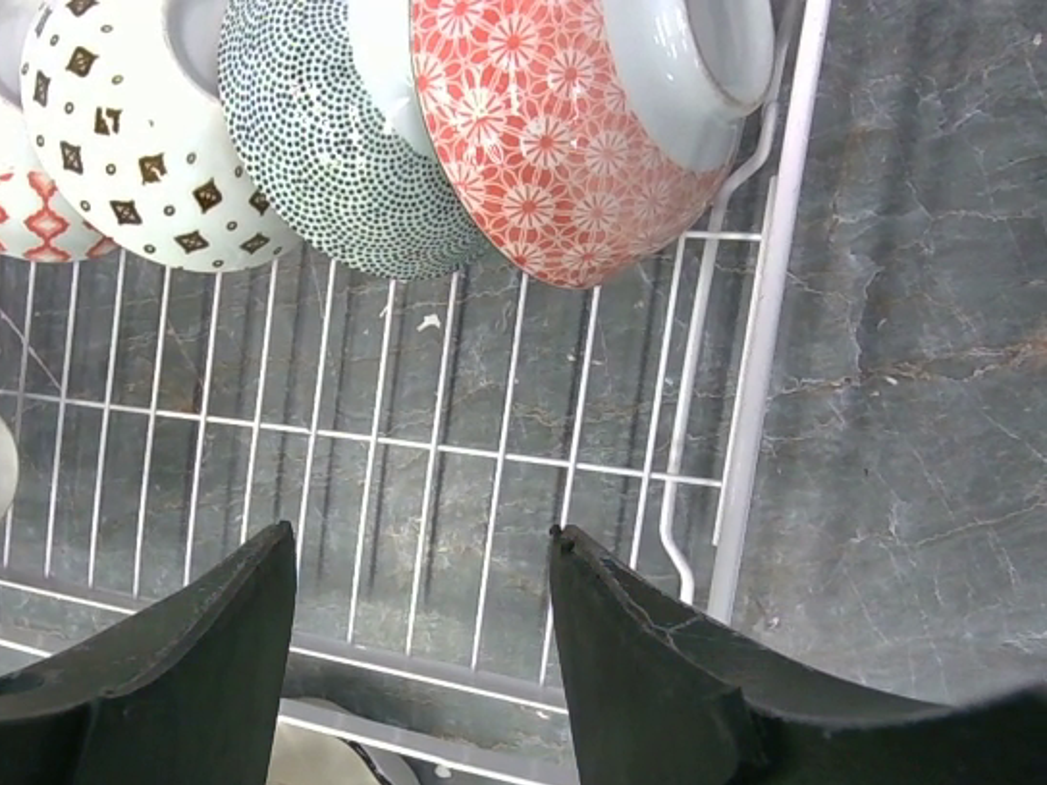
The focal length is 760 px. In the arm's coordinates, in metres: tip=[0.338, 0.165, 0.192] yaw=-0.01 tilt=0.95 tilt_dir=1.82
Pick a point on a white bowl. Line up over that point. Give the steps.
White bowl: pixel (128, 126)
Where the gripper would land: (565, 510)
Gap right in the image ≈ -0.112 m
Gap up in the image ≈ 0.122 m
Image right, in the arm's axes = (cos(yaw), sin(yaw)) = (cos(-0.01), sin(-0.01)) = (1.000, -0.010)
Image up, in the arm's axes = (-sin(yaw), cos(yaw)) = (0.010, 1.000)
Move = gap right * image right + gap up * image up = -0.112 * (1.000, -0.010) + 0.122 * (0.010, 1.000) = (-0.111, 0.123) m
New position = tip + move = (0.338, 0.165) + (-0.111, 0.123) = (0.227, 0.288) m
Length of the move = sqrt((-0.111)^2 + 0.123^2) = 0.166 m
Lined up before moving (within 0.02 m)? 0.166 >= 0.02, so no
